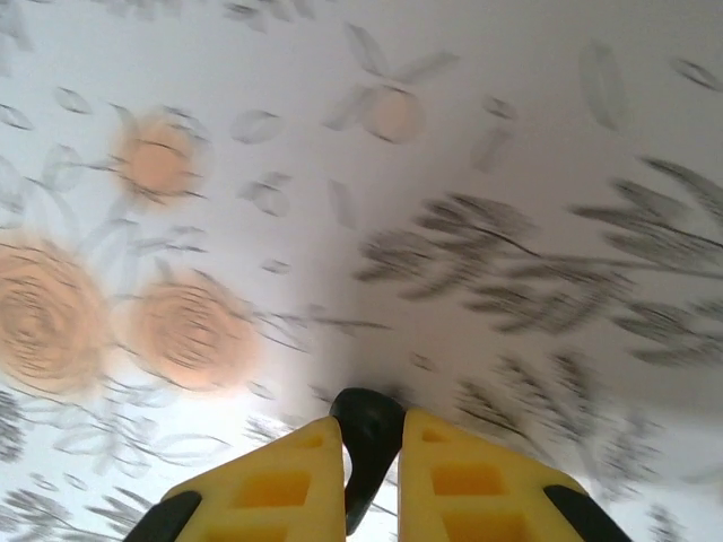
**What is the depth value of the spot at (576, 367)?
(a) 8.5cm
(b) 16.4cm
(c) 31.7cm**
(a)

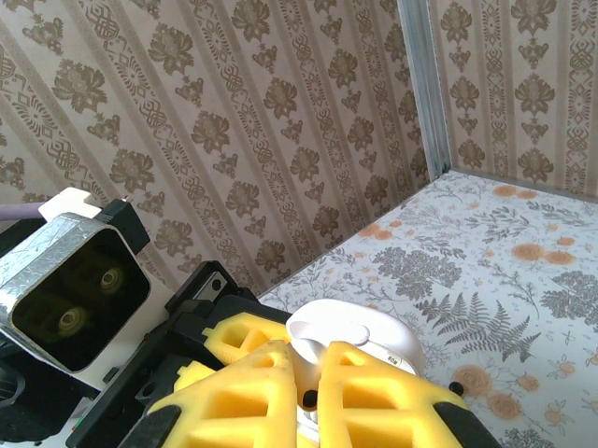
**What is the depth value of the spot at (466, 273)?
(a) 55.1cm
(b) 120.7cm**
(a)

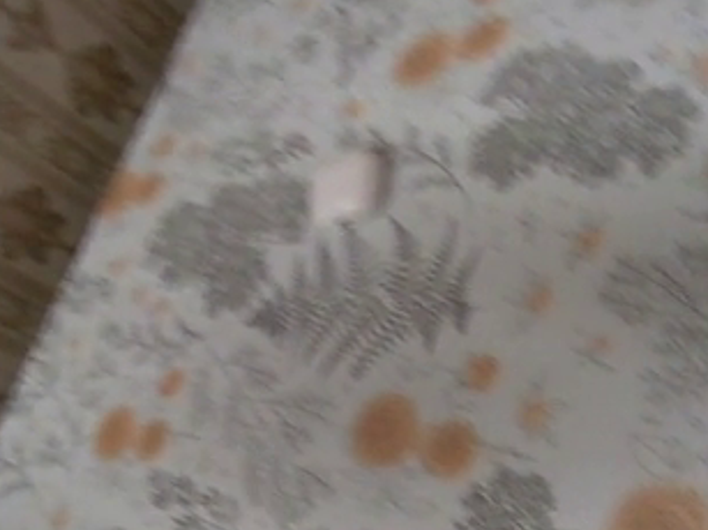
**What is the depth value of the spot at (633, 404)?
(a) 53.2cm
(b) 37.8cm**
(b)

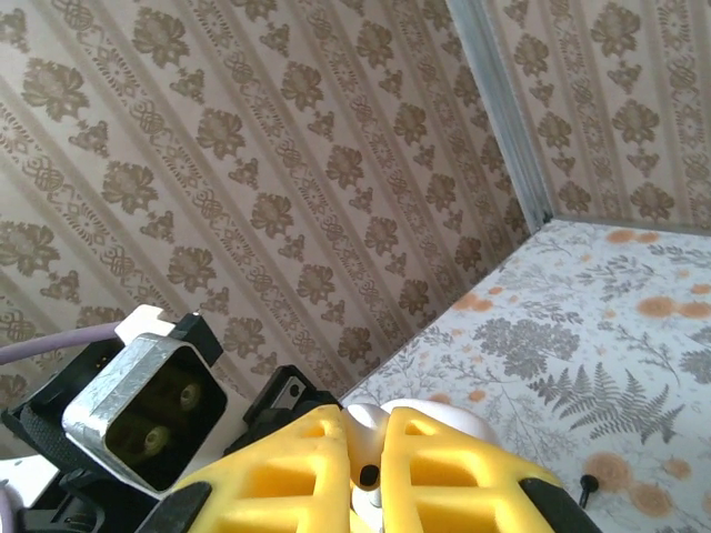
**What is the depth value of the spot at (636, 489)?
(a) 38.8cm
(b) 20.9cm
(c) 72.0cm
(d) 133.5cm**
(a)

